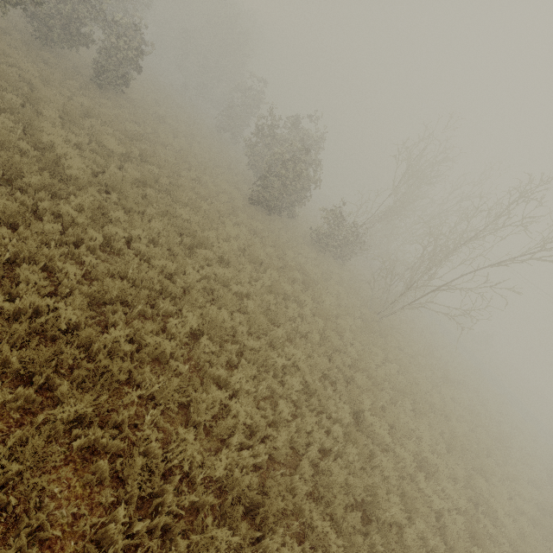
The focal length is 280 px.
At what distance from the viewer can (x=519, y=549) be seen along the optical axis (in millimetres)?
7996

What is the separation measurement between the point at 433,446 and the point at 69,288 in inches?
464

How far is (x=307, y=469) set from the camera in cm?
543

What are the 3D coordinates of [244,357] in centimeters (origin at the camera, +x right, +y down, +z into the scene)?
(-81, 203, 694)

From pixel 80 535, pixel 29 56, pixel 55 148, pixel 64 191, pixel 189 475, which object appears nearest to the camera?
pixel 80 535

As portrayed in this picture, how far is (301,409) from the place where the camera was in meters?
7.04

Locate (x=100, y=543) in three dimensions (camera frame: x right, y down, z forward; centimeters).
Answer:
(-210, 318, 330)

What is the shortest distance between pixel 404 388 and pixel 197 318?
9276 mm

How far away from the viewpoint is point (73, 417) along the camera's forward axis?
3850mm

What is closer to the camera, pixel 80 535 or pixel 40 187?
pixel 80 535

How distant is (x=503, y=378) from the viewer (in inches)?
1271

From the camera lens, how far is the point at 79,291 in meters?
5.47

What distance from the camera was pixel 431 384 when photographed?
1463 cm

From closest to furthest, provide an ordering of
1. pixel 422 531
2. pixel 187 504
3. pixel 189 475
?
1. pixel 187 504
2. pixel 189 475
3. pixel 422 531

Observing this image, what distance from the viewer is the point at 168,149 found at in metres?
16.1

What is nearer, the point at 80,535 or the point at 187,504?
the point at 80,535

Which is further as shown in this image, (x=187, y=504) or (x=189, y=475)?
(x=189, y=475)

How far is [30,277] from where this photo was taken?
15.5 ft

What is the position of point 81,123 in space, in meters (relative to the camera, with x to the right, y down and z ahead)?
(-7.89, -6.21, 11.20)

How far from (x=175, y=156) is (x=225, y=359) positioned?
13.5m

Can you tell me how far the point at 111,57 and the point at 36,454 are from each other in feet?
67.1

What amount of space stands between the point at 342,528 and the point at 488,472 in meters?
9.27
